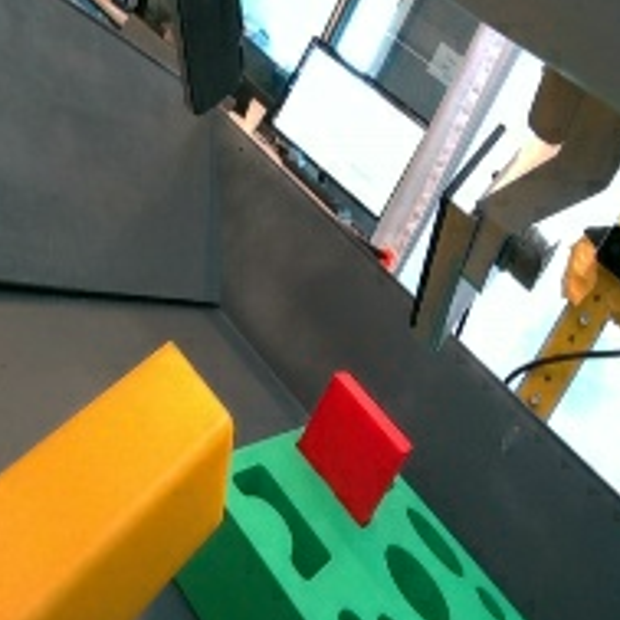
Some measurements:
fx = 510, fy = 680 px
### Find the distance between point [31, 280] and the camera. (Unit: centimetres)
Point [31, 280] appears at a camera distance of 38.2 centimetres.

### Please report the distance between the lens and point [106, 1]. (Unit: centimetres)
In camera coordinates, point [106, 1] has a depth of 268.8 centimetres.

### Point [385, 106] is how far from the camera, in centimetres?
In camera coordinates, point [385, 106] has a depth of 229.6 centimetres.

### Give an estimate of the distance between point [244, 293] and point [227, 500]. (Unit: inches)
Between point [244, 293] and point [227, 500], the distance is 13.7 inches.

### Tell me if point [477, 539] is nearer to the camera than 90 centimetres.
Yes.

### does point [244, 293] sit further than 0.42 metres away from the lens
Yes.

